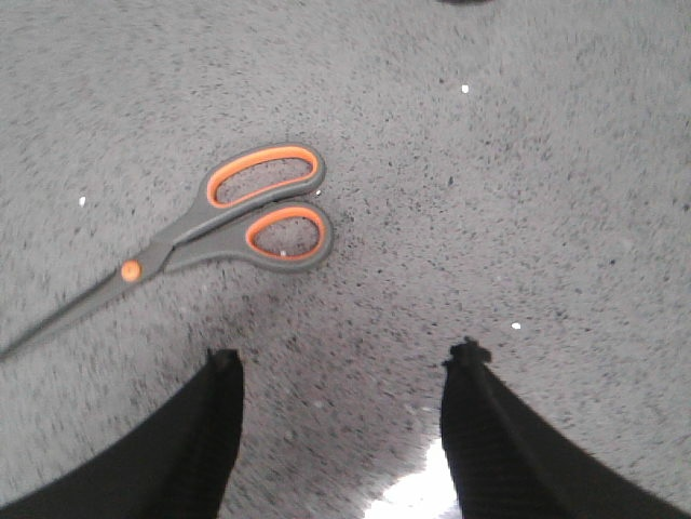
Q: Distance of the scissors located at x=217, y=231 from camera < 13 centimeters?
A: No.
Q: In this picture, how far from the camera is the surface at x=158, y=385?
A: 27.4 centimeters.
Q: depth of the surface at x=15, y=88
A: 32.5 centimeters.
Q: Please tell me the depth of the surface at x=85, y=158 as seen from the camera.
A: 31.2 centimeters.
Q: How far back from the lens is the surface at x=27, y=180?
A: 30.7 centimeters.
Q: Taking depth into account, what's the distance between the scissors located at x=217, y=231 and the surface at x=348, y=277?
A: 7.7 centimeters.
